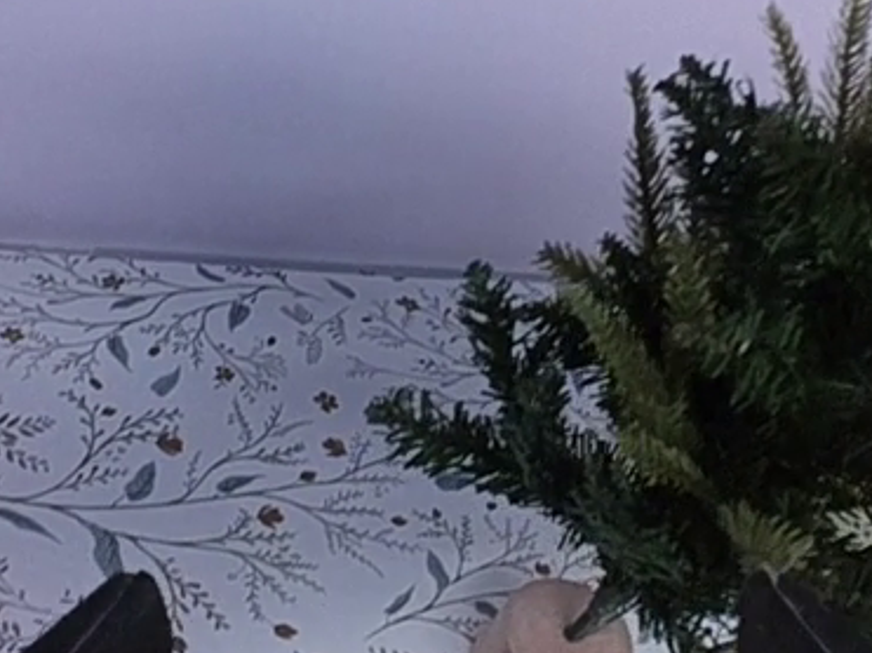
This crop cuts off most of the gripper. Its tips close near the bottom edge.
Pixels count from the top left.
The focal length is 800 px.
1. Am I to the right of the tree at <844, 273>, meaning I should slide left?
No.
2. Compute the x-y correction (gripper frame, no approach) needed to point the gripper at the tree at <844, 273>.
4.9 inches right, 1.1 inches down.
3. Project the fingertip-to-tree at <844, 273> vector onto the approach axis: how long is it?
Approximately 5.5 inches.
